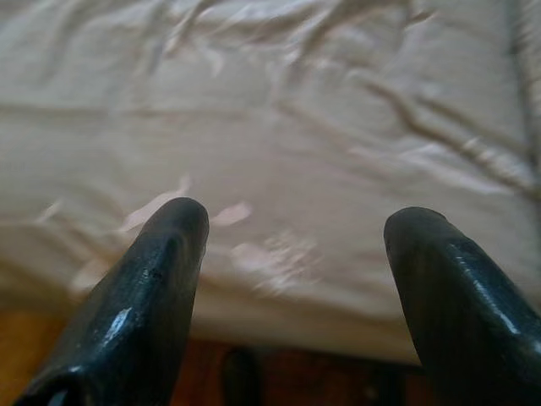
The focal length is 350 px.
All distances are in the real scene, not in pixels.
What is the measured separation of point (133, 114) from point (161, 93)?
1.33 inches

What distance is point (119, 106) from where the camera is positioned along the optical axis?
313 mm

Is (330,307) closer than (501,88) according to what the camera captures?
Yes

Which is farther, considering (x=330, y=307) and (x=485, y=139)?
(x=485, y=139)

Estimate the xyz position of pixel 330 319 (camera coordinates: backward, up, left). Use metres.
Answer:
(-0.299, -0.100, -0.050)

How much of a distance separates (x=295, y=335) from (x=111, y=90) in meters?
0.284

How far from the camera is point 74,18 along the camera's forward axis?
329 millimetres

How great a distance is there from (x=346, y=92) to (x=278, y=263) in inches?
7.36

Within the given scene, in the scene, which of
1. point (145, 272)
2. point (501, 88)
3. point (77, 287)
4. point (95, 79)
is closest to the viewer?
point (145, 272)

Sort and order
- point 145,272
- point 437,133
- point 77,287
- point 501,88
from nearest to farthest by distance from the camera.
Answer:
point 145,272, point 77,287, point 437,133, point 501,88

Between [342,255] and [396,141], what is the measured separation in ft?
0.419

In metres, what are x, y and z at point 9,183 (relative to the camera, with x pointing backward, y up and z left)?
(-0.284, 0.018, 0.224)

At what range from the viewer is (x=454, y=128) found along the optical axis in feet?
1.137

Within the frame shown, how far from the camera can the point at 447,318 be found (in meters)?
0.070

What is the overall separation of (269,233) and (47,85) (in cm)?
24.5

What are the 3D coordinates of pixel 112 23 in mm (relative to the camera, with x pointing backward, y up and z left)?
(-333, 181, 162)

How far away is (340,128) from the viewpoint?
33.1 centimetres

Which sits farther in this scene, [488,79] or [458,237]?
[488,79]

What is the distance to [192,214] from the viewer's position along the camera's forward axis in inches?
3.60

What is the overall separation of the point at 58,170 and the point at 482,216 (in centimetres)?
38.5

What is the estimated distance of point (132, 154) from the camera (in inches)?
11.94

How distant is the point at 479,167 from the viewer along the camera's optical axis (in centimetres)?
33.5

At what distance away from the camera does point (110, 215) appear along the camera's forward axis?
0.947ft
